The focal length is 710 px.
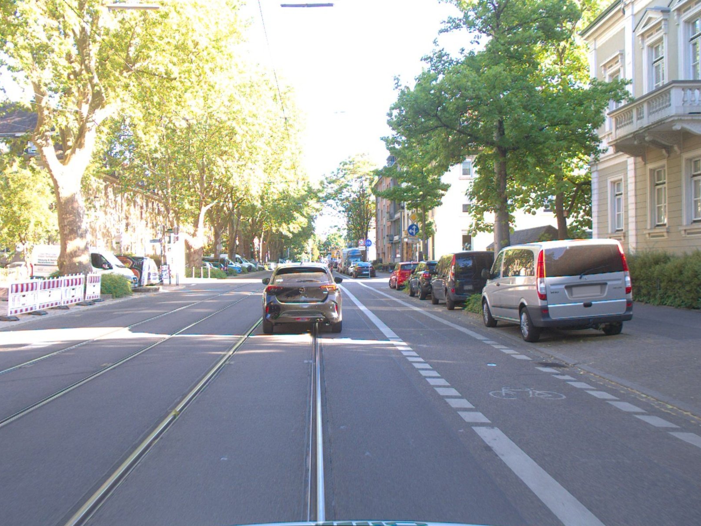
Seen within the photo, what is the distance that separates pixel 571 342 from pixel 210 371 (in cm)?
705

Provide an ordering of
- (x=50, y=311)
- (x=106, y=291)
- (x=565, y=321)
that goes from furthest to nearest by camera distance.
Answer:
1. (x=106, y=291)
2. (x=50, y=311)
3. (x=565, y=321)

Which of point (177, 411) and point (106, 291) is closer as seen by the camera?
point (177, 411)

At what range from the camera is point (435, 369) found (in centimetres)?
1010

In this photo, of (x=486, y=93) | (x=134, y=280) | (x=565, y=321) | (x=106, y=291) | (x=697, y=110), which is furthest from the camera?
(x=134, y=280)

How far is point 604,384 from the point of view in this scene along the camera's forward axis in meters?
9.37

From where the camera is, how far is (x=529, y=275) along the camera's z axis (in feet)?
44.9

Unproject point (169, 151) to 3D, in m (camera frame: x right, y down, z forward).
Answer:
(-16.61, -9.70, 64.51)

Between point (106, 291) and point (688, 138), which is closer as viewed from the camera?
point (688, 138)

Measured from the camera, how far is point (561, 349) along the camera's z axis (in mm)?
12737

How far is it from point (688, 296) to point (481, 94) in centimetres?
717

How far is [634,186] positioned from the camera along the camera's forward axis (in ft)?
79.1

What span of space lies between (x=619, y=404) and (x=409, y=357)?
3.97m

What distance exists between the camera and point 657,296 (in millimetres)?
19666

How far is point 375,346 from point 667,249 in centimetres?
1123

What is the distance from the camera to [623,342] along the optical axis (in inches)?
496

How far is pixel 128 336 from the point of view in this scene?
14690mm

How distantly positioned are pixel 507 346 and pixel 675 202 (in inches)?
439

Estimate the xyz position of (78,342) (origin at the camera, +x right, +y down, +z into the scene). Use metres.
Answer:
(-5.29, 1.48, 13.65)

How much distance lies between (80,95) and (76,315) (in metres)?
14.2

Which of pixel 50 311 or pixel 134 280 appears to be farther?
pixel 134 280

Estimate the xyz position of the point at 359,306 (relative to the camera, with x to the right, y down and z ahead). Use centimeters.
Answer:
(28, 139, 2358)

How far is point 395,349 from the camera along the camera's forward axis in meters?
12.3
